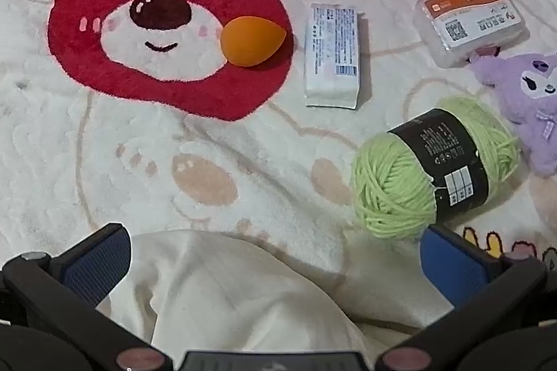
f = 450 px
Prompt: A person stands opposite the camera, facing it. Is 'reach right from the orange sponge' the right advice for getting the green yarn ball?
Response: no

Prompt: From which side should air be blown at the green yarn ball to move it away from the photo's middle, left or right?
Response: left

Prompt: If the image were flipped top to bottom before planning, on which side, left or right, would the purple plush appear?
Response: right

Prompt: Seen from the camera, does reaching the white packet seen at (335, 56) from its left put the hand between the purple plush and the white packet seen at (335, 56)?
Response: no

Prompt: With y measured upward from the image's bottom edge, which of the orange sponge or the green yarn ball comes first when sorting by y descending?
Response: the orange sponge

